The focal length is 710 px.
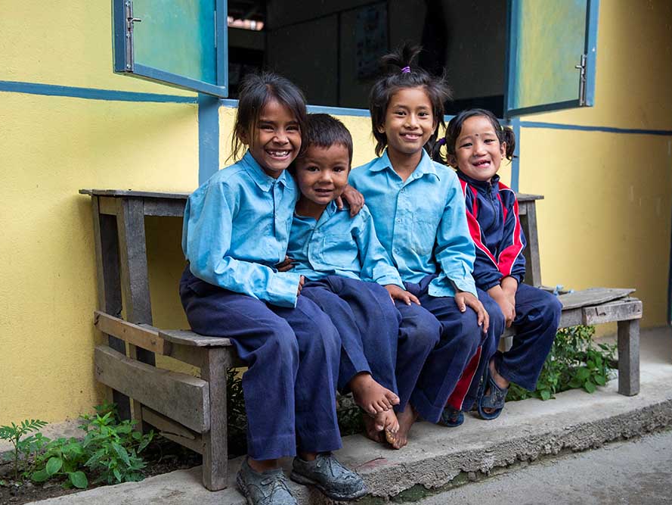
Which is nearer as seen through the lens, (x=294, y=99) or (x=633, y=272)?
(x=294, y=99)

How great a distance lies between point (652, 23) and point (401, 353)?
3.45m

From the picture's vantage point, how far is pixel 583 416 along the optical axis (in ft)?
10.4

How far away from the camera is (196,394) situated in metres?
2.32

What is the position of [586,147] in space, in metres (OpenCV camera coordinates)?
(1.63, -0.68, 4.64)

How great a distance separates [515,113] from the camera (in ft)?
13.8

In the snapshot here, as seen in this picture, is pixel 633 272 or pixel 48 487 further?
pixel 633 272

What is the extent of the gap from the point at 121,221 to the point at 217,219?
2.08 ft

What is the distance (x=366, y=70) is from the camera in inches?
305

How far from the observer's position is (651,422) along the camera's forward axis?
338 cm

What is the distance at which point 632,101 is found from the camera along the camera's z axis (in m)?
4.82

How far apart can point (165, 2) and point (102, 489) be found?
1838mm

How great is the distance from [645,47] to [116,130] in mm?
3591

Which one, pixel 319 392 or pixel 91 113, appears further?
pixel 91 113

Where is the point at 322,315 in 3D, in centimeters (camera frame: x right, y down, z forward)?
(-5, 21, 241)

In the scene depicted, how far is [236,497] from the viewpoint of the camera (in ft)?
7.55

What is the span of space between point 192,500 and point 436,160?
189cm

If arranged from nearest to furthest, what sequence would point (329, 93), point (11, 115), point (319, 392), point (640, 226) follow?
point (319, 392), point (11, 115), point (640, 226), point (329, 93)

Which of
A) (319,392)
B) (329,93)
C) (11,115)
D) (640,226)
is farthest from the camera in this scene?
(329,93)

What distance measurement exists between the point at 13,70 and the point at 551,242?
322 centimetres

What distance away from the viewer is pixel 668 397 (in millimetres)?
3456

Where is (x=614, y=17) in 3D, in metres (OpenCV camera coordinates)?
(1.80, -1.52, 4.60)

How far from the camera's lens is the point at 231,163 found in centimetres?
340
